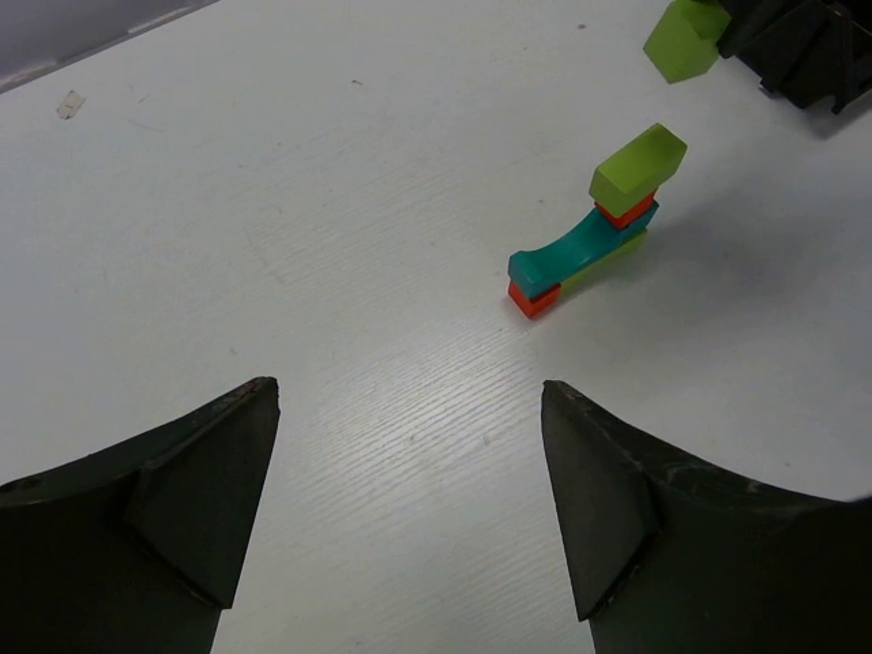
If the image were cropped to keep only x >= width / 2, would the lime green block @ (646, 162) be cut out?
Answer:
No.
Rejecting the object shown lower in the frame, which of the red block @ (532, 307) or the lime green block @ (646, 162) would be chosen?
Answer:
The lime green block.
